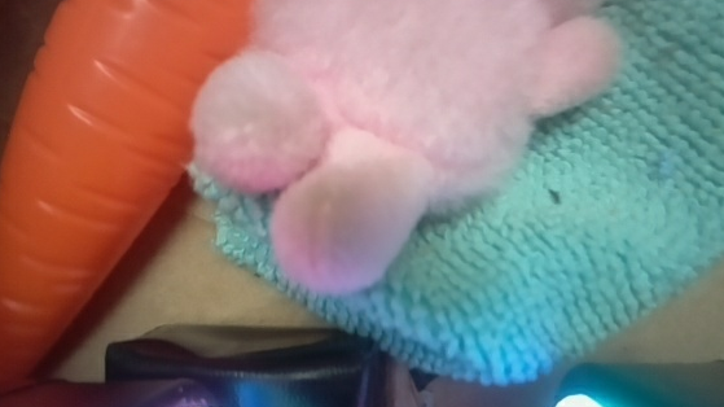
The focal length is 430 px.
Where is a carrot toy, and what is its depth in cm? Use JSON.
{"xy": [150, 13], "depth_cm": 5.7}
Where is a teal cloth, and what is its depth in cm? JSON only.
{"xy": [635, 188], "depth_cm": 6.3}
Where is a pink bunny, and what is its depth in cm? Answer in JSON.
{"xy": [393, 82], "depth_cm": 5.3}
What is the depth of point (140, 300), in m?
0.084
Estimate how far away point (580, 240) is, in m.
0.062
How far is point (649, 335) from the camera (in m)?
0.087
